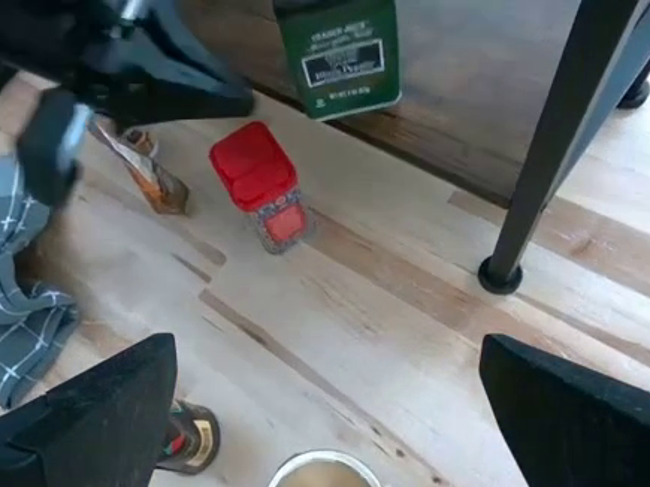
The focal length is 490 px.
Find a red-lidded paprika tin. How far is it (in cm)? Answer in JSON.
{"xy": [254, 169], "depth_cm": 33.4}
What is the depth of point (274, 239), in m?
0.373
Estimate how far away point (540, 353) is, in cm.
9.3
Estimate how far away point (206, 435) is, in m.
0.329
